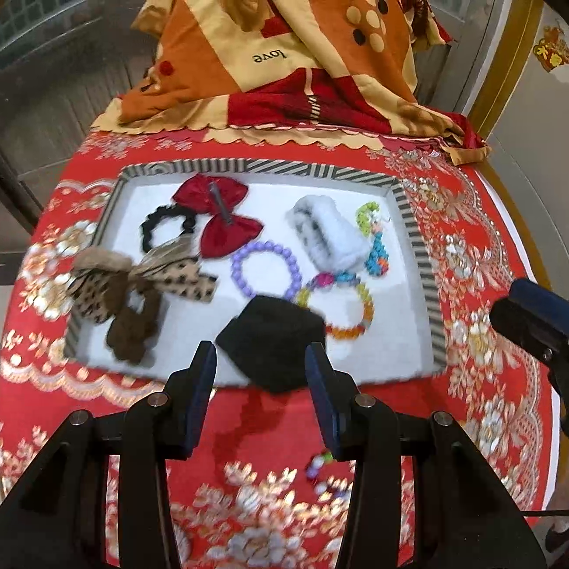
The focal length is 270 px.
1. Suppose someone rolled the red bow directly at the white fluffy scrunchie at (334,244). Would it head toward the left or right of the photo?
right
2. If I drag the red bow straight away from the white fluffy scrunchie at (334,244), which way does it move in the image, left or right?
left
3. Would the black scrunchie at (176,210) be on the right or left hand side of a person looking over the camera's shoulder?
left
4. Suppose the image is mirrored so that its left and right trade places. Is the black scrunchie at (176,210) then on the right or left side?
right
